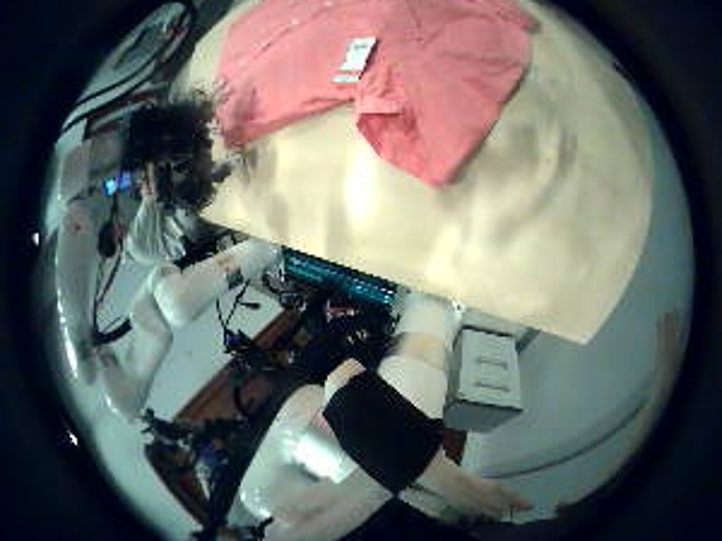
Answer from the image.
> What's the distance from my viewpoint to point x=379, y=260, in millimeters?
300 millimeters
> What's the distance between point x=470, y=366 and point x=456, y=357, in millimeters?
195 millimeters
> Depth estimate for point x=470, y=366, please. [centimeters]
84.6 centimeters
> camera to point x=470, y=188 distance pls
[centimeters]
18.9 centimeters
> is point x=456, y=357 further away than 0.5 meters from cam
yes
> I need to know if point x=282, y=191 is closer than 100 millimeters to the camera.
no
